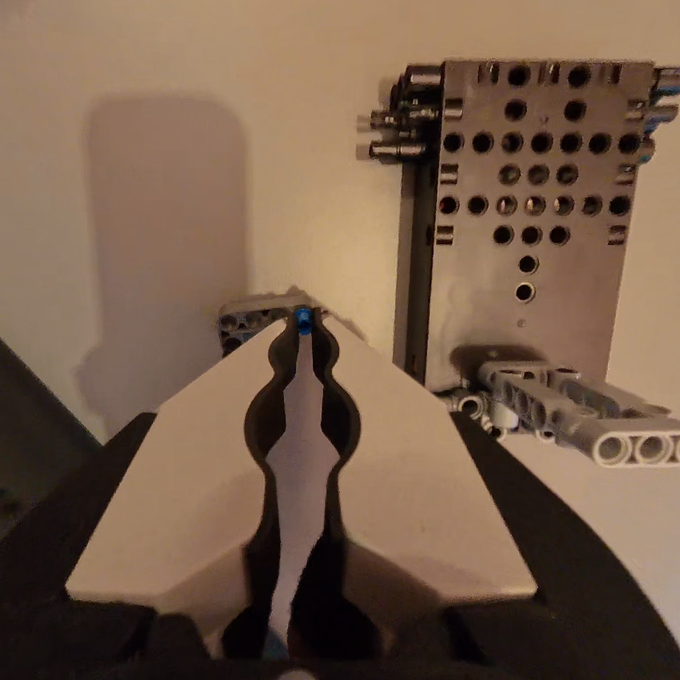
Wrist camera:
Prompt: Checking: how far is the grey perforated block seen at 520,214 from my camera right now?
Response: Around 143 mm.

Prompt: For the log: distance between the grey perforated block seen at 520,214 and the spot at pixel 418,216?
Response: Around 30 mm.

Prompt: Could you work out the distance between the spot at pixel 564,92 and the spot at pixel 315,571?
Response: Around 177 mm.

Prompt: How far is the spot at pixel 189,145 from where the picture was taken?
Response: Around 151 mm.

